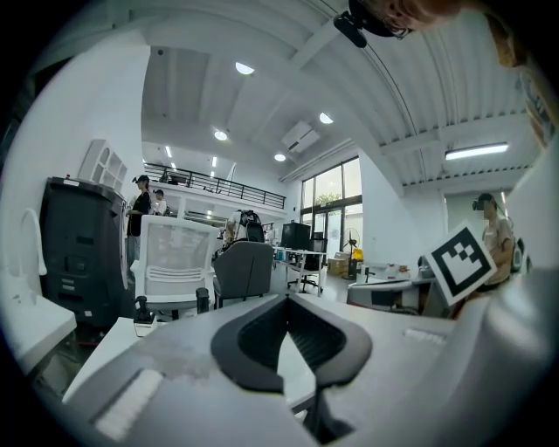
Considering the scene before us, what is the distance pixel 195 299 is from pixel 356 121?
241.0 cm

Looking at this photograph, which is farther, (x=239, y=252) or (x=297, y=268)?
(x=297, y=268)

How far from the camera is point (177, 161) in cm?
479.9

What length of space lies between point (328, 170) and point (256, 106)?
3.702m

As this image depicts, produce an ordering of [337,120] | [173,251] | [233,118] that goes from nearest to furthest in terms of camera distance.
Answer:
[173,251]
[337,120]
[233,118]

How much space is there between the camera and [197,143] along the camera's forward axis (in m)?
4.582

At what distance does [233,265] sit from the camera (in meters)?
0.771

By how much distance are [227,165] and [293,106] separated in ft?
13.040

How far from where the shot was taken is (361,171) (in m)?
3.728

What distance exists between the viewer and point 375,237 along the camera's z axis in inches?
126.86

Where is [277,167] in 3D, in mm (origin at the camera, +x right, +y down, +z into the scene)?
(-201, -3120, 6619)

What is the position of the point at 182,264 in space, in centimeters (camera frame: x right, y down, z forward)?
(-58.7, 23.0, 66.2)

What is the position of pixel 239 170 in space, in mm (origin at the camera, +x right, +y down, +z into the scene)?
(-2004, -2678, 5932)

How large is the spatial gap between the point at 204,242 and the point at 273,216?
5.766m

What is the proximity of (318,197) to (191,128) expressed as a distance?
6.219 meters

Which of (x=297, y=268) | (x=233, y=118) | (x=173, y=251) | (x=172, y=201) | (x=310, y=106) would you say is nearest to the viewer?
(x=173, y=251)

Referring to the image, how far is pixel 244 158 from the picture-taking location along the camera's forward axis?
225.38 inches

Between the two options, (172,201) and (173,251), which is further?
(172,201)

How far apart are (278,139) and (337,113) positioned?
4558 millimetres

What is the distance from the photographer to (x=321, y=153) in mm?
4483

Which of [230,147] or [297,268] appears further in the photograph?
[230,147]

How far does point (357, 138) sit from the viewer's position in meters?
1.462

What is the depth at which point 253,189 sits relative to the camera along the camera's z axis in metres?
6.030
